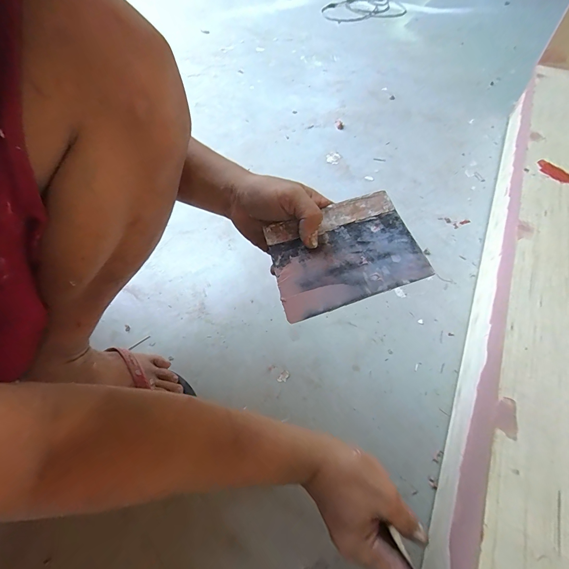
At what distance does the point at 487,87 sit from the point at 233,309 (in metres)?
1.23

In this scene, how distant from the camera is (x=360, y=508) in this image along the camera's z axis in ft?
0.79

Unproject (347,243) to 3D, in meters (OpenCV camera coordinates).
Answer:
(0.060, -0.039, 0.296)

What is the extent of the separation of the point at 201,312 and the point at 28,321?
0.25 m

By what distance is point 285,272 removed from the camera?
284 mm

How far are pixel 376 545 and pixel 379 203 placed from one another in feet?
0.94

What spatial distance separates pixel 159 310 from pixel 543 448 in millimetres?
528

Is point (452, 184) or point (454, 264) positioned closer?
point (454, 264)

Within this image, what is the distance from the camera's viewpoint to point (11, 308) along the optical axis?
27.2 centimetres

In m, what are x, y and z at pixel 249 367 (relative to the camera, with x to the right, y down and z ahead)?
(-0.052, 0.125, 0.472)

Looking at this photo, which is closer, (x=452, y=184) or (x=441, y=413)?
(x=441, y=413)

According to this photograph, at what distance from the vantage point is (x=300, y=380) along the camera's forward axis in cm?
45.7

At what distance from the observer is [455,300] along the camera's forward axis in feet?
1.75

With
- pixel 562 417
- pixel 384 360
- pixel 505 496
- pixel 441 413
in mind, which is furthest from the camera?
pixel 384 360

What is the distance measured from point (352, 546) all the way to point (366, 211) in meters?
0.28

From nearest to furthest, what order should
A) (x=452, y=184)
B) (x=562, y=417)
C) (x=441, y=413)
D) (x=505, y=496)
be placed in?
(x=505, y=496)
(x=562, y=417)
(x=441, y=413)
(x=452, y=184)

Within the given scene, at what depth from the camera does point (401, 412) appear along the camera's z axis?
43.3cm

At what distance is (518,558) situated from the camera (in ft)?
0.82

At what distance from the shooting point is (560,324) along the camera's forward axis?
0.38m

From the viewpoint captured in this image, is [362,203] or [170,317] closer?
[362,203]

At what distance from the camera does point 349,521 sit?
0.24m

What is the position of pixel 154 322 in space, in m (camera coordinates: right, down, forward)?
(-0.215, 0.063, 0.518)

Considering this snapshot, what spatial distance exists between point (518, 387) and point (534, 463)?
7.3 cm
